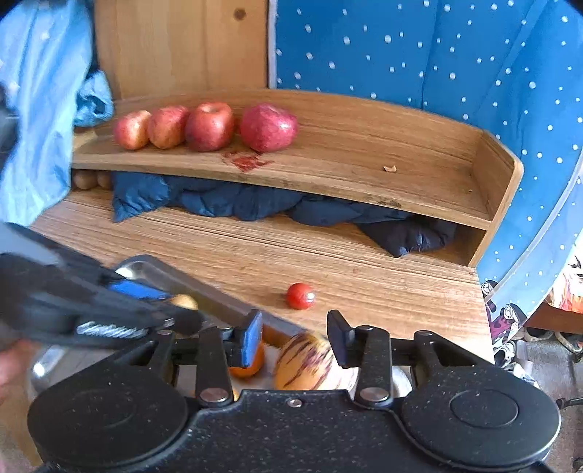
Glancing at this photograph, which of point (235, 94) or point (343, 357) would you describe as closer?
point (343, 357)

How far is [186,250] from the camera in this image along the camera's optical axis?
0.287 metres

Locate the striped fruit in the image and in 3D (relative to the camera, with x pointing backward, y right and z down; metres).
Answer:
[306,364], at (-0.150, 0.007, 0.067)

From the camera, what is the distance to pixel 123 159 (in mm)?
322

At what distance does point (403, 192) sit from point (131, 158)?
0.358 m

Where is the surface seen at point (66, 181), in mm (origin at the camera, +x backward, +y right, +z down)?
(-356, -418, -128)

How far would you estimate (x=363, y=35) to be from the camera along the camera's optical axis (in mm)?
230

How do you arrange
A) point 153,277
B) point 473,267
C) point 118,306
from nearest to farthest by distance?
point 118,306 < point 153,277 < point 473,267

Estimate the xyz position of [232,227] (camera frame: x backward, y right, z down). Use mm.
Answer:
(-315, -74, -26)

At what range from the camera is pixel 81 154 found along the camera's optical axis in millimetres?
357

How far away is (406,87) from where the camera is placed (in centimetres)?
27.0

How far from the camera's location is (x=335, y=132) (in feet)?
1.047

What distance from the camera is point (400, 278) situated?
26.3 centimetres

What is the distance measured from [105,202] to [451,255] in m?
0.506

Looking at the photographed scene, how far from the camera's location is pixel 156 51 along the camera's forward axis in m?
0.302

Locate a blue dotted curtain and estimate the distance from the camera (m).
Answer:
(437, 66), 0.234 m

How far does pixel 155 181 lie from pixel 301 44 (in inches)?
9.99

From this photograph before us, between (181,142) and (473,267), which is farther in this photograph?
(181,142)
